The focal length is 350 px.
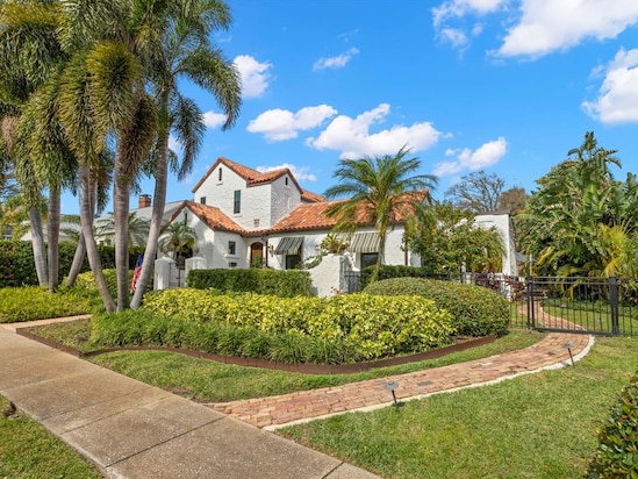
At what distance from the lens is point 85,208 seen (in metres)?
11.5

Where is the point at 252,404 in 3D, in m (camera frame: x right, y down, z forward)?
(-0.96, 2.38, 5.12)

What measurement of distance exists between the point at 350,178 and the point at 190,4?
7.63 m

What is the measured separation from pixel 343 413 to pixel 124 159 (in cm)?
946

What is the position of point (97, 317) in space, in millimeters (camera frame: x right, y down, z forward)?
(-6353, 2255, 10260)

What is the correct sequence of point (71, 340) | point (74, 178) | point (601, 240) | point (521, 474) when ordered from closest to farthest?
1. point (521, 474)
2. point (71, 340)
3. point (74, 178)
4. point (601, 240)

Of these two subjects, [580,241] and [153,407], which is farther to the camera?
[580,241]

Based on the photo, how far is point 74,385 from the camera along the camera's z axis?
591 centimetres

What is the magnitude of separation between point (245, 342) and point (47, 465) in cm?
391

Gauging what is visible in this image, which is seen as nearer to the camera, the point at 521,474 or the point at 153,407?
the point at 521,474

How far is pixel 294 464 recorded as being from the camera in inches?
138

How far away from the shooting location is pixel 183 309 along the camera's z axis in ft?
33.5

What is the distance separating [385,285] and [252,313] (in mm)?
3727

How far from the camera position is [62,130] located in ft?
33.5

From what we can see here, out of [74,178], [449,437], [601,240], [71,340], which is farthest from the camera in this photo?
[601,240]

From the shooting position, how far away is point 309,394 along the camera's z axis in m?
5.41

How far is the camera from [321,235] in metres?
21.0

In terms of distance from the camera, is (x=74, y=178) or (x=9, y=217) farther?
(x=9, y=217)

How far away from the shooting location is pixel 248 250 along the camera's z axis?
80.5 ft

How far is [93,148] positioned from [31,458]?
7.91 m

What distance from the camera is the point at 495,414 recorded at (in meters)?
4.44

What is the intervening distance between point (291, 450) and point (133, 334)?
21.2ft

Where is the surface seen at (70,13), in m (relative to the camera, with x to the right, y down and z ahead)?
(-6.20, -5.63, 9.03)
